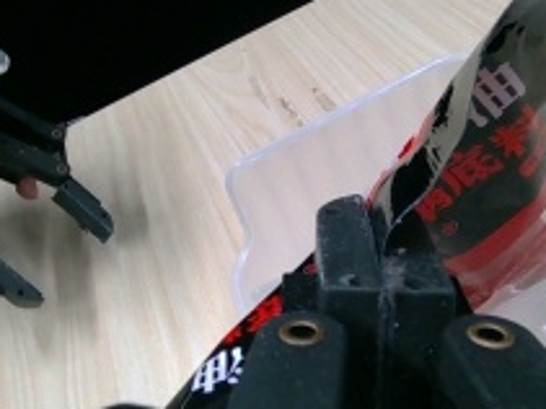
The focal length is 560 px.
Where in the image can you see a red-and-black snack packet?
(498,148)

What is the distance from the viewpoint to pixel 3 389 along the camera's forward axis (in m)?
0.32

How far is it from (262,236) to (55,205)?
0.742 feet

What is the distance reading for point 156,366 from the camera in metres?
0.29

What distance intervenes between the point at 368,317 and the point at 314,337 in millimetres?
12

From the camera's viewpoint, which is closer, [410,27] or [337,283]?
[337,283]

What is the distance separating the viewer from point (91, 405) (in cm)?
29.0

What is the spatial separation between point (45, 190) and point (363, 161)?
28.1cm

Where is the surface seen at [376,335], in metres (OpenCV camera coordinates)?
(0.015, 0.019, 0.079)

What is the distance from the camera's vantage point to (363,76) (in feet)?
1.29

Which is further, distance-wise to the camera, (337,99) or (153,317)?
(337,99)

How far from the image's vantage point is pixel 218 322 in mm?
295

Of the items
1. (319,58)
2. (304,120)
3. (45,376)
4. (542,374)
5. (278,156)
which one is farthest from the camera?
(319,58)

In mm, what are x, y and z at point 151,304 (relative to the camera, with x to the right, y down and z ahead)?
(-68, 56, 320)

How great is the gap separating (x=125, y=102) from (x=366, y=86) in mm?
210

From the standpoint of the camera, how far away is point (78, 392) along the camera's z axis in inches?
11.71

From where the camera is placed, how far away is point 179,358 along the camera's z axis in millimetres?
289

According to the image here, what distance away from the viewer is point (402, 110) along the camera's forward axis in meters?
0.24
